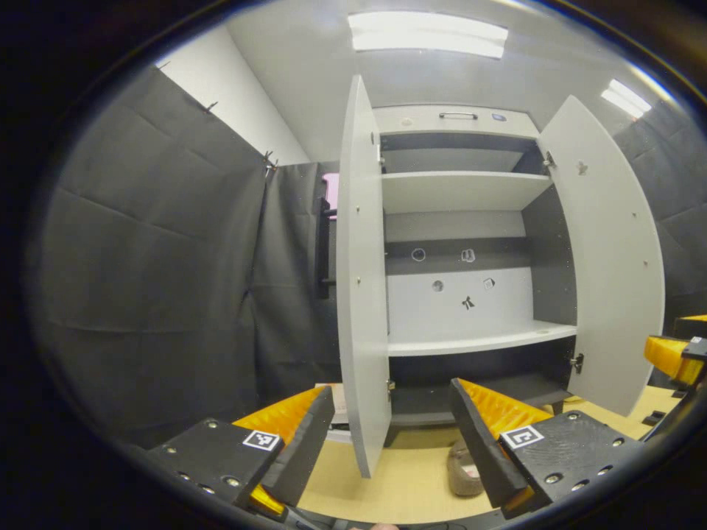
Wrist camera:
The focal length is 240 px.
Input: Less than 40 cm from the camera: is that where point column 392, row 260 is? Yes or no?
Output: no
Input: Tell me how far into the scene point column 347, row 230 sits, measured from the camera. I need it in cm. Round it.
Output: 28
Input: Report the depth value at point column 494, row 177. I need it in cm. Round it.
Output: 51
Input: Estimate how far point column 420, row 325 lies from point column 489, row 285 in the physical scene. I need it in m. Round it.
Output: 0.28
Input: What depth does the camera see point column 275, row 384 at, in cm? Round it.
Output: 105
